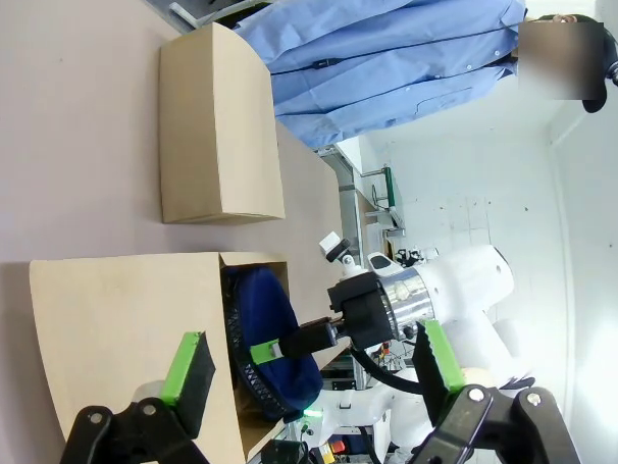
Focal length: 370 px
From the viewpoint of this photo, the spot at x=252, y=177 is 0.45 m away.
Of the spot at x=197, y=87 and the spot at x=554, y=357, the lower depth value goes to the spot at x=197, y=87.
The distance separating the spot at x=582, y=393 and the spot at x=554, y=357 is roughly 0.47 m.
